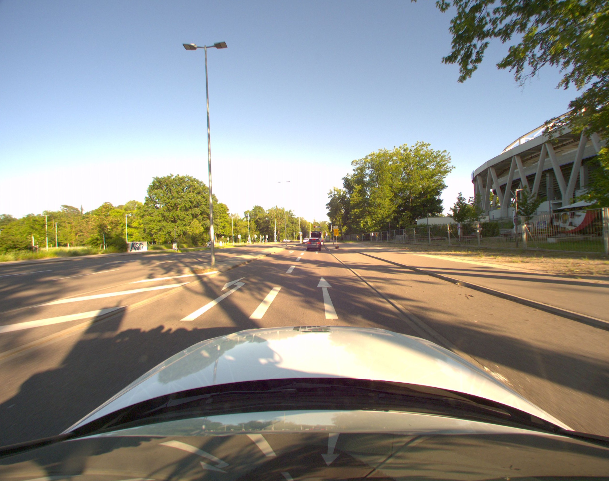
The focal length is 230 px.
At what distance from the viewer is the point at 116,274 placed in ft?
34.8

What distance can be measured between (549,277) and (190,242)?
175 feet

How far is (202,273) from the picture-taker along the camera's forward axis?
10370 mm

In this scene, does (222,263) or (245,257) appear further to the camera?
(245,257)

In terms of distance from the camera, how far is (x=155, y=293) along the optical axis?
6.54m

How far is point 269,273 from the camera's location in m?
10.4

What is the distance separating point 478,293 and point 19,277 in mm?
17684

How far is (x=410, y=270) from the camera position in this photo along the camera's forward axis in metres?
9.70

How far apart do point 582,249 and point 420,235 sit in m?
27.1

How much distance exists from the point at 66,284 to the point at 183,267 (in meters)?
5.15

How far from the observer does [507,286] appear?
5782 mm

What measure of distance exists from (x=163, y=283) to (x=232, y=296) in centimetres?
359

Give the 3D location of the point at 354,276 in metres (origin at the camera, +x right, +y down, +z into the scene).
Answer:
(1.89, 1.52, 9.32)

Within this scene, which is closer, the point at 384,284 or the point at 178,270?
the point at 384,284

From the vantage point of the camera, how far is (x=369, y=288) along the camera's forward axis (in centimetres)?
710

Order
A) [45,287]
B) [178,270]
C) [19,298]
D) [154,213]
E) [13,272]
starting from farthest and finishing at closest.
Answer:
[154,213] > [13,272] > [178,270] > [45,287] > [19,298]

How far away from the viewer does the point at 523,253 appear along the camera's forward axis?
1213cm

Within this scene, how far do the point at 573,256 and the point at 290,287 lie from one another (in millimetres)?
12188

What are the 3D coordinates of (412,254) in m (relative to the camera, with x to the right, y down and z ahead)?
(6.98, 1.06, 15.40)

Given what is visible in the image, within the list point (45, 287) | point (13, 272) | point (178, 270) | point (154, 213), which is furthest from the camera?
point (154, 213)

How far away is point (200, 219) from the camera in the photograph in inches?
2425

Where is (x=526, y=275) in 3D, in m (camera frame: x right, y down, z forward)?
(6.55, 1.07, 6.84)

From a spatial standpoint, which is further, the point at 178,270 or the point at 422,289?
the point at 178,270
